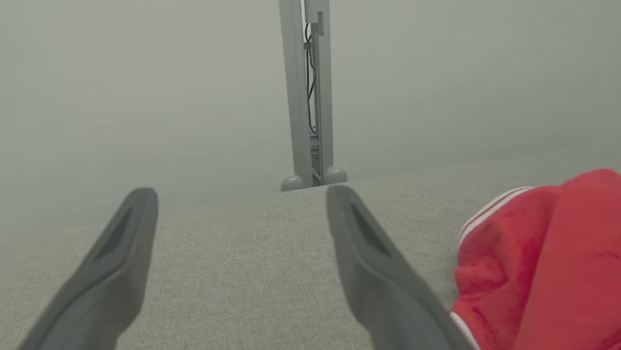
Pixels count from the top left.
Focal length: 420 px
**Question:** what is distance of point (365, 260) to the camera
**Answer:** 3.4 in or so.

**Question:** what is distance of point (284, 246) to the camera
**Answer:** 13.7 in or so.

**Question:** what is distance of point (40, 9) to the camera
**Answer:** 21.5 in or so.

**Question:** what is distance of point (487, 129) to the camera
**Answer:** 30.8 in or so.

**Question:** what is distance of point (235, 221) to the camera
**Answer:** 15.7 in or so.

